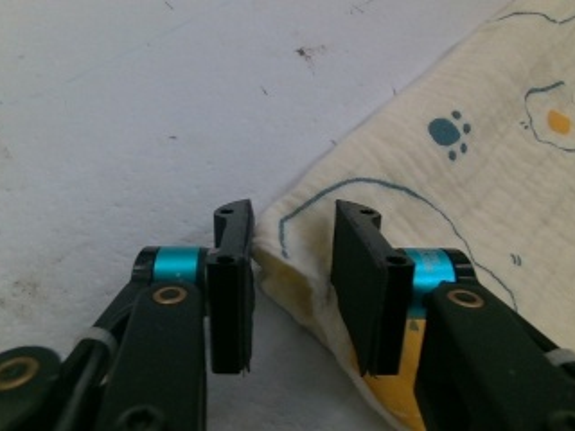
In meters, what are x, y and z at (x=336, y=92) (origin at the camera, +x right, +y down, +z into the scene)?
(0.018, -0.047, 0.149)

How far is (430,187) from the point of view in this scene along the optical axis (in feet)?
0.399

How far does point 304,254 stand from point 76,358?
5.5 centimetres

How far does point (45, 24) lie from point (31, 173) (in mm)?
66

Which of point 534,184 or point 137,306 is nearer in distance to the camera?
point 137,306

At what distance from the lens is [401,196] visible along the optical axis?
11.6cm

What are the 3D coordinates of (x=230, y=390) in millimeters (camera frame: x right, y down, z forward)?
(-14, 44, 96)

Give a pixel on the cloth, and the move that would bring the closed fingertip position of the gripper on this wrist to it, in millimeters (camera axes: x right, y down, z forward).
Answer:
(484,162), offset (66, -25, 24)

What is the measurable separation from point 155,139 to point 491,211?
0.109 m

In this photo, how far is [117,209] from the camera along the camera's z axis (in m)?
0.111

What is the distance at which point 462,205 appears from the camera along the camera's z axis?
12.4cm

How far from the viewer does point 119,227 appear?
0.109m

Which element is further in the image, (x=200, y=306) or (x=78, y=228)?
(x=78, y=228)

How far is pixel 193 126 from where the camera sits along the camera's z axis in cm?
12.9

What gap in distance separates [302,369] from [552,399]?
62mm

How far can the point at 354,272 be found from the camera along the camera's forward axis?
84 mm

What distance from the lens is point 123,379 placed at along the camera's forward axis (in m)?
0.050

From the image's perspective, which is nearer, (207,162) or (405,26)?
(207,162)
